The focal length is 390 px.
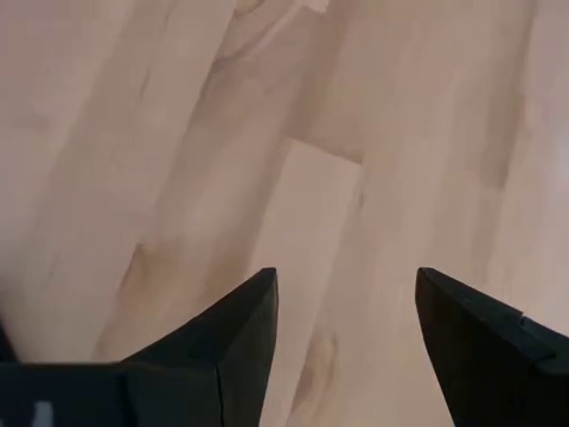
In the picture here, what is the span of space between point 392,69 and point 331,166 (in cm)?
7.5

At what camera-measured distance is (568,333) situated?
0.216 metres

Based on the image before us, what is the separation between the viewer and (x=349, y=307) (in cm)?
19.4

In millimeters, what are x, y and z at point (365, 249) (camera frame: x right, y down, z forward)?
(44, 19, 201)

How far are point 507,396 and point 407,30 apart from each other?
0.740 ft

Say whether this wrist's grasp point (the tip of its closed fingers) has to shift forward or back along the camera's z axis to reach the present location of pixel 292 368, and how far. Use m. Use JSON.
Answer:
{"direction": "forward", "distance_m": 0.076}

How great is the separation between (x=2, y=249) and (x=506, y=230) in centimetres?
25.7

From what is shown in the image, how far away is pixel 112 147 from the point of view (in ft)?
0.612

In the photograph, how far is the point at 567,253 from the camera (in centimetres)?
22.6

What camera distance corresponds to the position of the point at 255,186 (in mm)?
196

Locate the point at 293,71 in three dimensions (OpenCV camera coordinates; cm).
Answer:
(0.5, -7.8, 21.1)

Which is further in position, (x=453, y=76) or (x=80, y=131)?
(x=453, y=76)

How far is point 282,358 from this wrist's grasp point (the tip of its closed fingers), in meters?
0.094

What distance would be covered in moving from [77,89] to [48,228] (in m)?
0.066

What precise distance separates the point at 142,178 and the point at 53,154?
39 millimetres

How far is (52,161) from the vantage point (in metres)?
0.181

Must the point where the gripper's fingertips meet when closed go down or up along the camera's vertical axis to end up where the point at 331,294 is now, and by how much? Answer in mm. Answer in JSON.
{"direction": "down", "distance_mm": 22}

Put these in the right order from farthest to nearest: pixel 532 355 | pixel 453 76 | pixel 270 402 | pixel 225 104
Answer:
pixel 453 76, pixel 225 104, pixel 270 402, pixel 532 355

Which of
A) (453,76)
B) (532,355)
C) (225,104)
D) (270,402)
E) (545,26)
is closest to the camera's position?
(532,355)

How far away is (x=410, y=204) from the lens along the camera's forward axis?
211mm

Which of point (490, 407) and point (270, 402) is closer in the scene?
point (490, 407)

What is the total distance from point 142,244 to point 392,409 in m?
0.147

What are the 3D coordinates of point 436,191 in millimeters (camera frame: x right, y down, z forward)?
(89, -13, 215)

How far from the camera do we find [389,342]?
7.67 inches

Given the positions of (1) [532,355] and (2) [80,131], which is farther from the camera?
(2) [80,131]

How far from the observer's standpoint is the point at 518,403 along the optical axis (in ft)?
0.195

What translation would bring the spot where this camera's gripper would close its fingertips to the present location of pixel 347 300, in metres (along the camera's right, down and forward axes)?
(0.013, 0.025, 0.087)
